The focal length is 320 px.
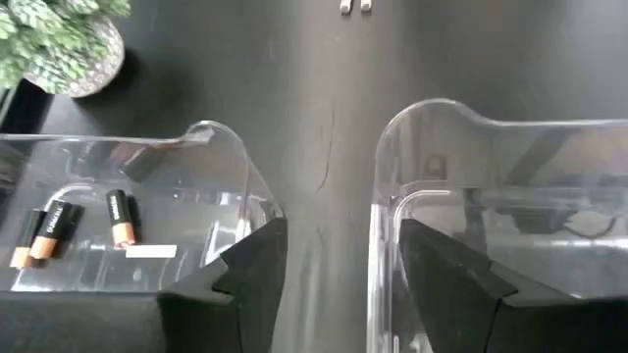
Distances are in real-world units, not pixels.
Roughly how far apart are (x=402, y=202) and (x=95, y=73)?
0.306 m

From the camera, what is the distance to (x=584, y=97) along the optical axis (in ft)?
0.829

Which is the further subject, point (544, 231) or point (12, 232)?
point (12, 232)

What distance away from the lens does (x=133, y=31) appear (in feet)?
1.177

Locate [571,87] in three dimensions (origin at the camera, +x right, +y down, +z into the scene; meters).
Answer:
(0.209, -0.075, 0.257)

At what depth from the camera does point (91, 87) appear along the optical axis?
31.0 cm

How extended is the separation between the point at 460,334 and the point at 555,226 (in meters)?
0.211

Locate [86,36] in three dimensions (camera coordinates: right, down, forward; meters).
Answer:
(-0.187, -0.116, 0.256)

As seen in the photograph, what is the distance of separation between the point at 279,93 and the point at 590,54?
26.8 cm

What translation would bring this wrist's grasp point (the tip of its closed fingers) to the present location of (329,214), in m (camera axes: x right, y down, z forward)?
(0.000, 0.009, 0.145)

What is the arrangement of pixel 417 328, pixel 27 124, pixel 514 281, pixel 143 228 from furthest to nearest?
pixel 27 124 > pixel 143 228 > pixel 417 328 > pixel 514 281

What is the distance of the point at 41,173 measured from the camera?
1.025ft

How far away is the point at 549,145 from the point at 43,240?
42.1cm

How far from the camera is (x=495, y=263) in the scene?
0.236 feet

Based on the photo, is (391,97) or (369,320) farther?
(391,97)

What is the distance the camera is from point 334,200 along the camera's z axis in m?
0.258

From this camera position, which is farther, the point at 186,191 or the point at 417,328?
the point at 186,191

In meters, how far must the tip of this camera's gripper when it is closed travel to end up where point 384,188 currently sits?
0.152

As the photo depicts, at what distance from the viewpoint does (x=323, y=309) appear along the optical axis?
23.2 cm

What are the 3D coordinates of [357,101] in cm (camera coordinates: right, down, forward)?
(3.6, -7.0, 28.3)

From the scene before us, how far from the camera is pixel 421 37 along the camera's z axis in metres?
0.294

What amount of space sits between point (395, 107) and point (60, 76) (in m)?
0.282

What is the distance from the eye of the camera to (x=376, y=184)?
256 millimetres

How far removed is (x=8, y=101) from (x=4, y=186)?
94 mm

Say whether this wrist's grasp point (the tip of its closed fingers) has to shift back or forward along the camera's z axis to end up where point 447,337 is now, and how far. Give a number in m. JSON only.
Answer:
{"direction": "back", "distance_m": 0.035}

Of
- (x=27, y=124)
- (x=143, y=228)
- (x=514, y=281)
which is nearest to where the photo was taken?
(x=514, y=281)

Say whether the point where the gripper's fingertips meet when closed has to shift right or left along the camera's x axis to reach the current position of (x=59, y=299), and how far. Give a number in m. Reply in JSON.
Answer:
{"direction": "left", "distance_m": 0.039}
